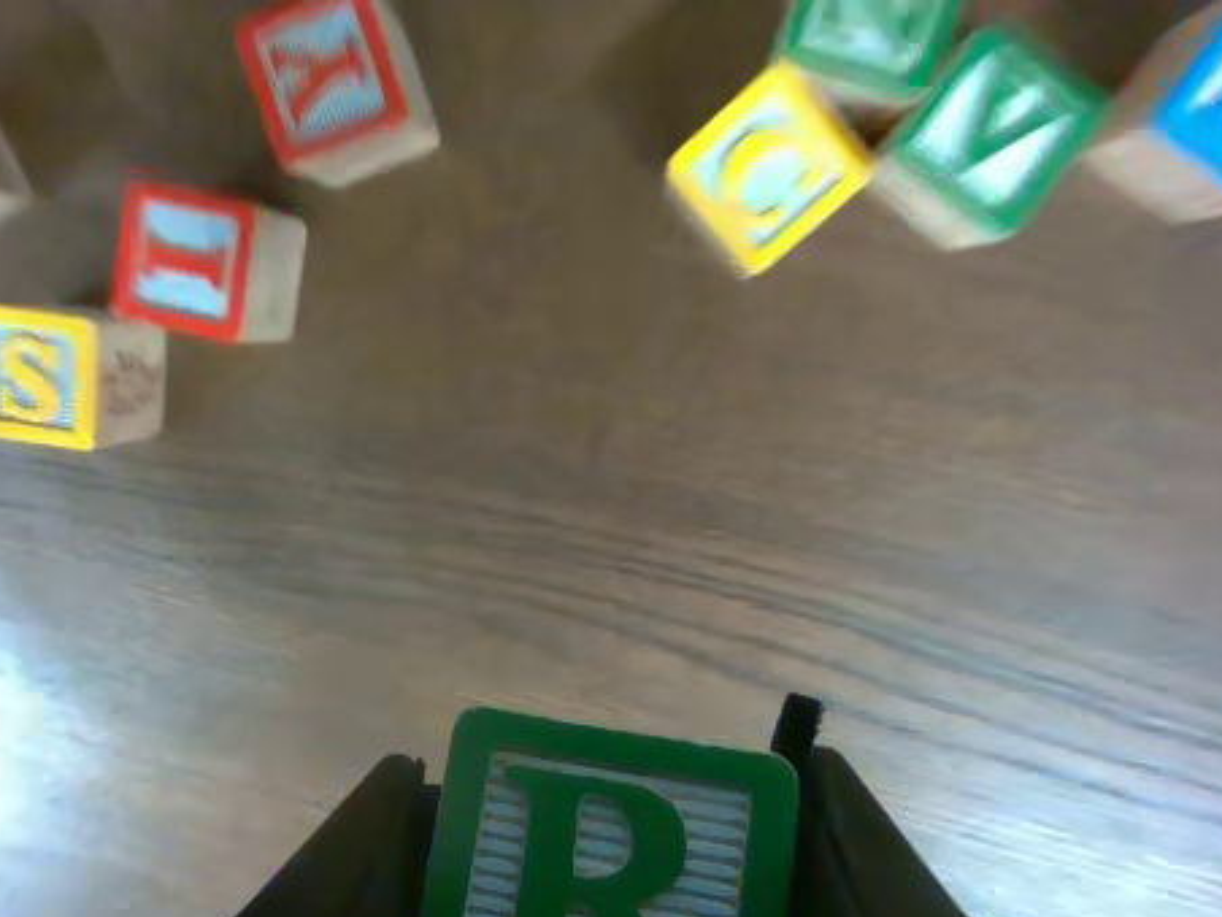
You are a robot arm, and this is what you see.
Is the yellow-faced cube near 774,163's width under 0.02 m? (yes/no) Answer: No.
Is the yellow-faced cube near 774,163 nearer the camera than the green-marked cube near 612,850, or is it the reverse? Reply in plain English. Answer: From the camera's viewpoint, the closer of the yellow-faced cube near 774,163 and the green-marked cube near 612,850 is the green-marked cube.
